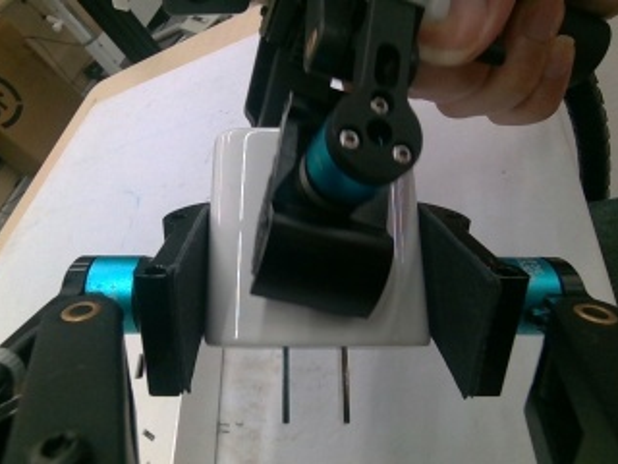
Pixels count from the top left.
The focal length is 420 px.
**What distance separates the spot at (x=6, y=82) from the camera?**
Looks like 75 in.

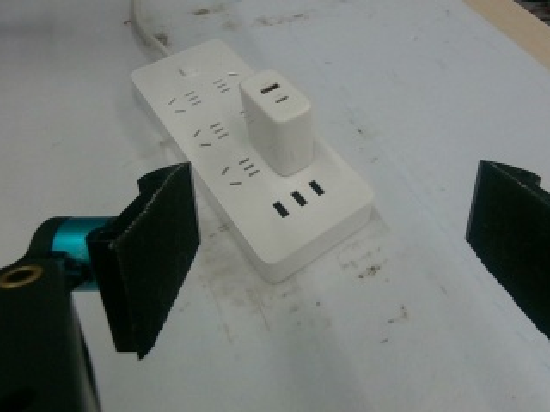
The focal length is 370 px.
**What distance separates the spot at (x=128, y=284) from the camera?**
Looks like 3 in.

